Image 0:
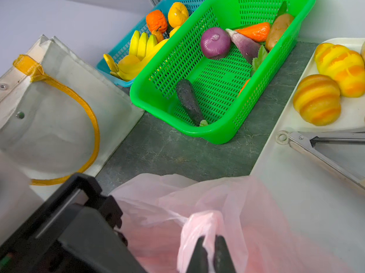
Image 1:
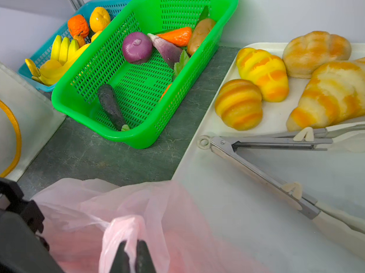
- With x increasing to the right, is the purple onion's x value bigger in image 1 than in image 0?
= no
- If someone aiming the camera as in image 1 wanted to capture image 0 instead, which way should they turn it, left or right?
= left
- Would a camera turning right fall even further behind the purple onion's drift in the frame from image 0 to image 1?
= yes
